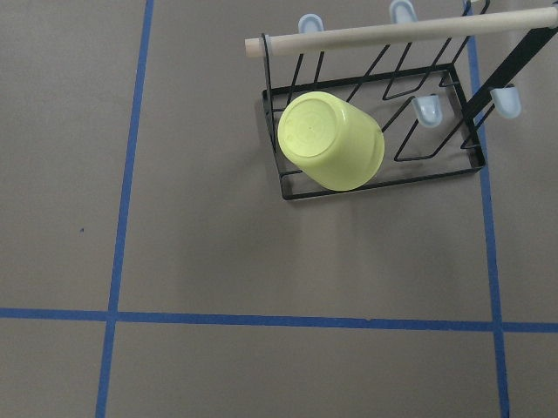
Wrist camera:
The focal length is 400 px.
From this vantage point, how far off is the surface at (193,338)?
That's 0.422 metres.
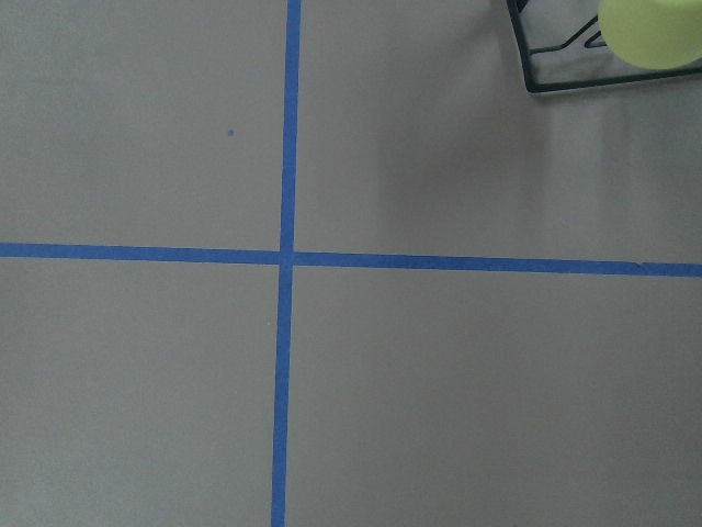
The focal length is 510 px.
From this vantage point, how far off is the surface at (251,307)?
That's 0.377 metres.
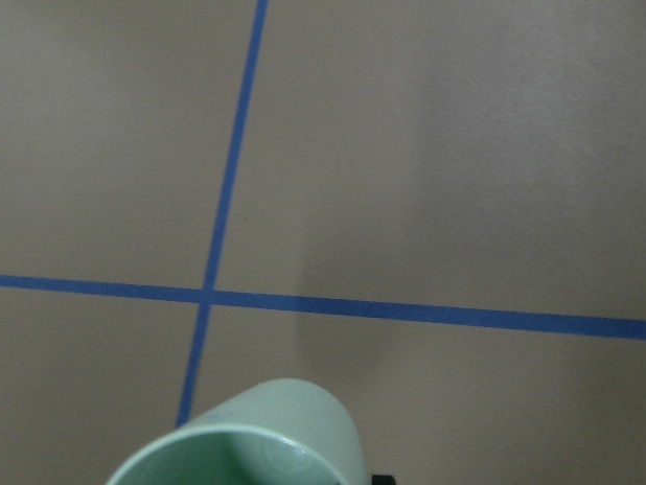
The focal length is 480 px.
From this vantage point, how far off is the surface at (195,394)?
That's 0.324 metres.
